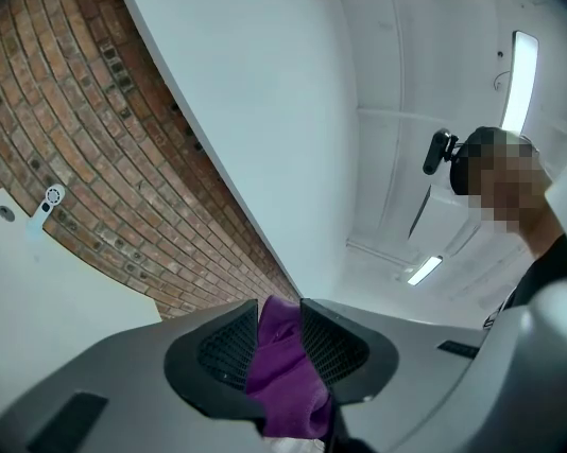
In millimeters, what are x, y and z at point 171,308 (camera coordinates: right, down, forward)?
(-640, 475, 753)

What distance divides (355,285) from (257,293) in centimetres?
301.2

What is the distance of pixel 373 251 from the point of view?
2.90m

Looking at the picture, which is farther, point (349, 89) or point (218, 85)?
point (349, 89)

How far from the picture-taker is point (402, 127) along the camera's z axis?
1.32m

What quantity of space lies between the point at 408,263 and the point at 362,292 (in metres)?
1.31

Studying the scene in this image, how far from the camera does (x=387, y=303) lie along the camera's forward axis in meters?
3.18

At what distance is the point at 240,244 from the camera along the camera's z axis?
3.437ft

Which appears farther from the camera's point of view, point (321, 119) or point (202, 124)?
point (321, 119)

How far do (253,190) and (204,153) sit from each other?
0.963 feet

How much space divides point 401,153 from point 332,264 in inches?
78.48

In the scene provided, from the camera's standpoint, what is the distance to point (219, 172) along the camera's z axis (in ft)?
2.26

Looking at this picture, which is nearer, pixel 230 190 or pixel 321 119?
pixel 230 190

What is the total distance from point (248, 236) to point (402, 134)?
1886mm

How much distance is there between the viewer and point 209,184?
2.412 ft

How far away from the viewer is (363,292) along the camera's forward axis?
3.45 meters

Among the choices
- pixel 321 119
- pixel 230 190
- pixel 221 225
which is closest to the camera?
pixel 230 190

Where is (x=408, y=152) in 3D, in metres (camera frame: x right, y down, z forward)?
(1.429, -0.843, 1.480)

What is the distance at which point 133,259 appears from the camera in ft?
1.76

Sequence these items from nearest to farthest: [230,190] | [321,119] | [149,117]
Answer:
1. [149,117]
2. [230,190]
3. [321,119]

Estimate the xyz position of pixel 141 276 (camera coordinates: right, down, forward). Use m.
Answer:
(-0.657, 0.236, 0.583)

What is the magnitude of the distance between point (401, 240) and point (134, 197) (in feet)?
11.02

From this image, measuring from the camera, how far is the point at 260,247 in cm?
122.6
